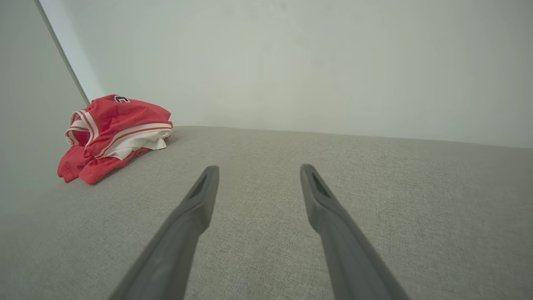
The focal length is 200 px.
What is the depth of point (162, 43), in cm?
68.8
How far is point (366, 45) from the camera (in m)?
0.45
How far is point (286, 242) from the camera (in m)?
0.20
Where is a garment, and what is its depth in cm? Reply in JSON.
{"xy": [121, 127], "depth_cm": 38.7}
